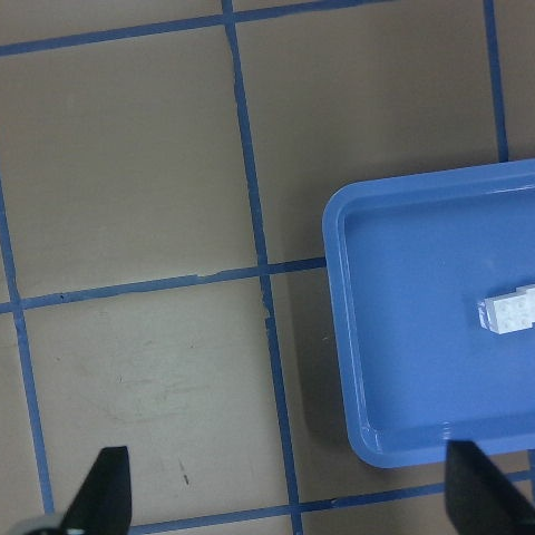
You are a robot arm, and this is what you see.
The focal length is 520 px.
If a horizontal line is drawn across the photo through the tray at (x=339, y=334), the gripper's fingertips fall below it.
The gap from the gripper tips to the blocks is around 40.0 cm.
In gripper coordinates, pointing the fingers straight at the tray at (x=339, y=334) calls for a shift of 7.2 cm to the right and 3.7 cm down.
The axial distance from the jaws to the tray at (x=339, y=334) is 30.8 cm.
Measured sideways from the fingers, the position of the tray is 7.2 cm to the right.
